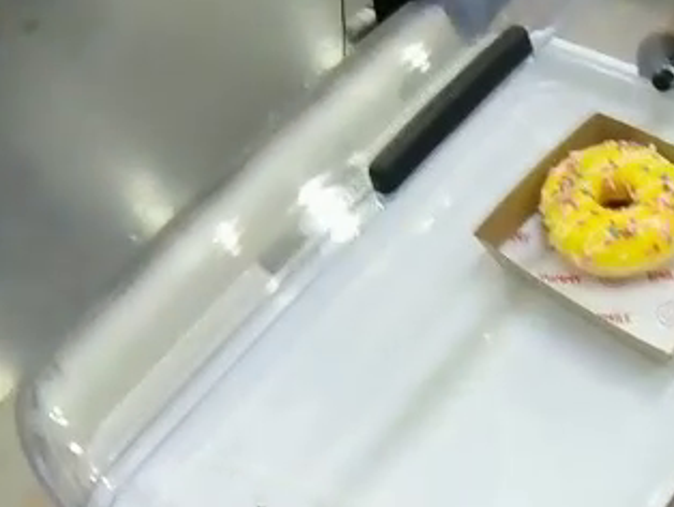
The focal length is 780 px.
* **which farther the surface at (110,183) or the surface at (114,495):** the surface at (110,183)
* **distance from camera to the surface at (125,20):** 261.8 centimeters
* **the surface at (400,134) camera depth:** 28.7 centimeters
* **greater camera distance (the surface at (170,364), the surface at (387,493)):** the surface at (387,493)
